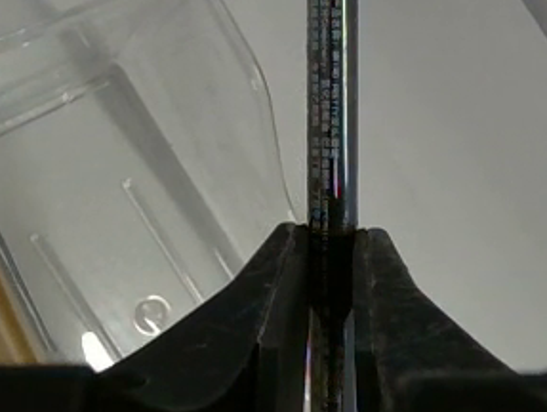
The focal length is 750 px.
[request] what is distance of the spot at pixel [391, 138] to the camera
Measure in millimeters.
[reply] 293 mm
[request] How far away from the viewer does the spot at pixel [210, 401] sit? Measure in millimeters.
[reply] 66 mm
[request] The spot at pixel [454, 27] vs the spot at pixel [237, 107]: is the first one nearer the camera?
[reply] No
